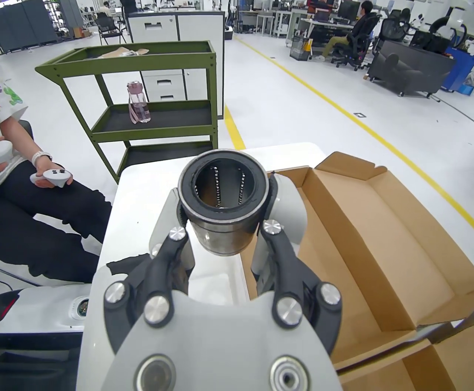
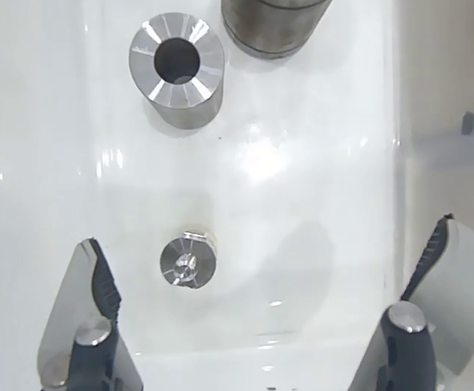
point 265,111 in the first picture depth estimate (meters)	1.92
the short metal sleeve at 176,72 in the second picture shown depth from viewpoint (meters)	0.15
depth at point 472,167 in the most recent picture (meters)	0.14
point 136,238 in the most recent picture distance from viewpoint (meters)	0.20
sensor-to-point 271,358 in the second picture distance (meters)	0.20
